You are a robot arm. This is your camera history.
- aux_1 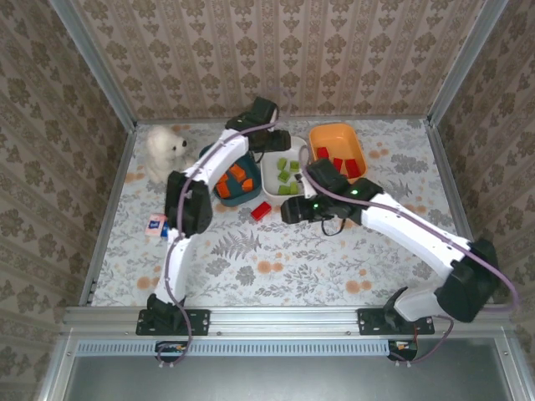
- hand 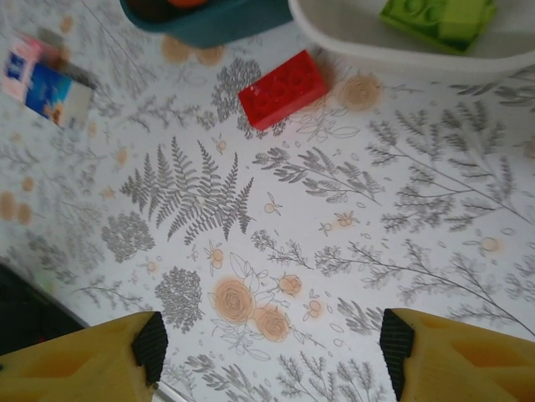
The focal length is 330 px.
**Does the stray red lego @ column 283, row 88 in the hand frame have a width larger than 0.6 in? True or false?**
true

